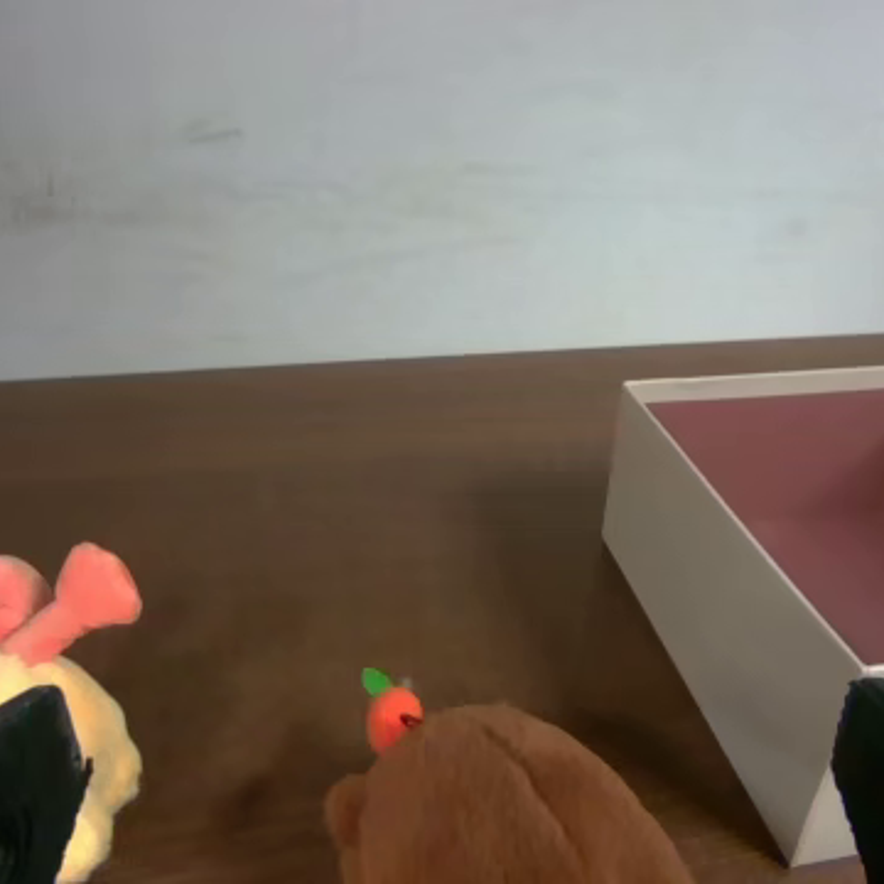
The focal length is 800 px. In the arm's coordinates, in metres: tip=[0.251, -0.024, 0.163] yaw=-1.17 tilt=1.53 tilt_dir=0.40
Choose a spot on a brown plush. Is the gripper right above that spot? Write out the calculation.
Brown plush: at (489, 801)
Where the gripper would land: below the picture
Offset right in the picture ≈ 0.009 m
Offset up in the picture ≈ 0.057 m
Picture right, in the arm's axes = (cos(yaw), sin(yaw)) = (cos(-1.17), sin(-1.17)) = (0.390, -0.921)
Picture up, in the arm's axes = (-sin(yaw), cos(yaw)) = (0.921, 0.390)
Move = offset right * picture right + offset up * picture up = 0.009 * (0.390, -0.921) + 0.057 * (0.921, 0.390) = (0.056, 0.014) m
New position = tip + move = (0.251, -0.024) + (0.056, 0.014) = (0.307, -0.010) m
Length of the move = sqrt(0.056^2 + 0.014^2) = 0.058 m
Lined up (within 0.02 m)? 0.058 >= 0.02, so no
